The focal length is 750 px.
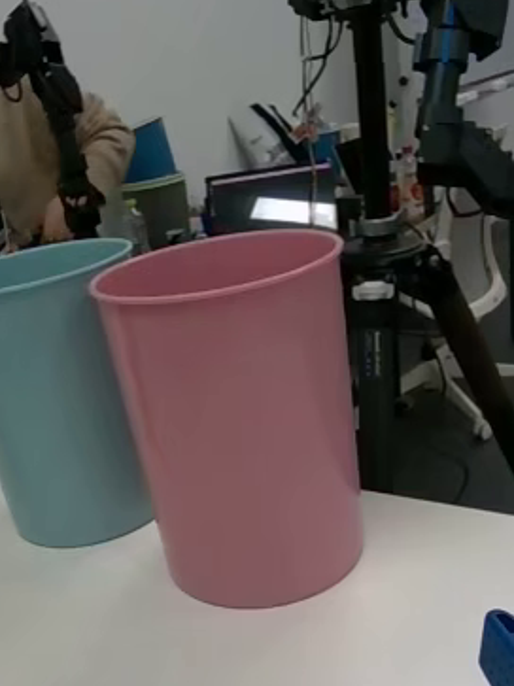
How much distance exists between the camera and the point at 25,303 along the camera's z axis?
52.5cm

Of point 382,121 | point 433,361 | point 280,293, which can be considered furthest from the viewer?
point 433,361

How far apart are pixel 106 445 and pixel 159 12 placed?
2079 millimetres

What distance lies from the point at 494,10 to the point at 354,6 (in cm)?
14.1

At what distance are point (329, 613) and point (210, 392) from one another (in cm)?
16.8

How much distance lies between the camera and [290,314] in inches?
17.12

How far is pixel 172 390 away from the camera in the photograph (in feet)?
1.461

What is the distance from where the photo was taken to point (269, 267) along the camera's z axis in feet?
1.840

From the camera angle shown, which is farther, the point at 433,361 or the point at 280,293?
the point at 433,361

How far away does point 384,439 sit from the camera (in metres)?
0.872

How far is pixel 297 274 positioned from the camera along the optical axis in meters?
0.432

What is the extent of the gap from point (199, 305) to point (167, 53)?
2156 millimetres

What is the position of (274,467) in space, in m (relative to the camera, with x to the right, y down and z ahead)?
(0.011, 0.078, 0.459)

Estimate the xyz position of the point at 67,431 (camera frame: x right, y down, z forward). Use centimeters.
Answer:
(-14.7, 6.9, 56.4)

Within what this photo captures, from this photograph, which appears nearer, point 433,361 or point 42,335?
point 42,335

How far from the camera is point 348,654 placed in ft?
1.416

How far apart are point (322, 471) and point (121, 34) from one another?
2.055 m

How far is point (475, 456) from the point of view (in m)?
2.205

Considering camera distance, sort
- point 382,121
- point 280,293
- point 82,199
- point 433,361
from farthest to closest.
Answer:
point 433,361 > point 82,199 > point 382,121 > point 280,293

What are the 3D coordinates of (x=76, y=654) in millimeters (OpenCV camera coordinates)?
(-119, 205, 464)

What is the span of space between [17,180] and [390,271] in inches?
36.31

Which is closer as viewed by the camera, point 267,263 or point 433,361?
point 267,263

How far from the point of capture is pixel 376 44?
0.854m
